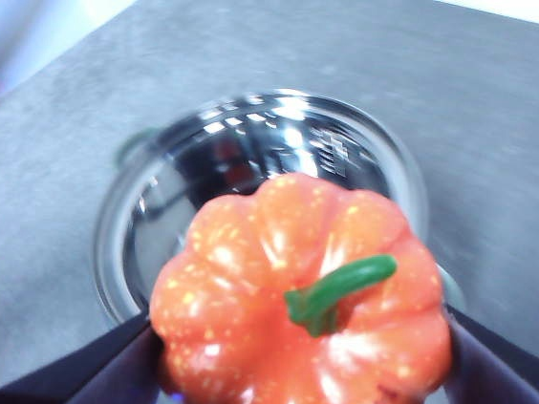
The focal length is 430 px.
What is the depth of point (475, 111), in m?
0.507
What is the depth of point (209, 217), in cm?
10.2
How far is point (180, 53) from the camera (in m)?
0.668
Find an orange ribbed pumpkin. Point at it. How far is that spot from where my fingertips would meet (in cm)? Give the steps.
Where the fingertips would meet: pixel (302, 310), depth ≈ 13.4 cm
Orange ribbed pumpkin: pixel (305, 326), depth ≈ 9.0 cm
Forward = object depth - fingertip depth = 9.0 - 13.4 = -4.4 cm
Right of the fingertips ≈ 0.1 cm
Down from the fingertips ≈ -0.5 cm
Total distance = √(forward² + right² + down²) = √((-4.4)² + 0.1² + (-0.5)²) = 4.4 cm
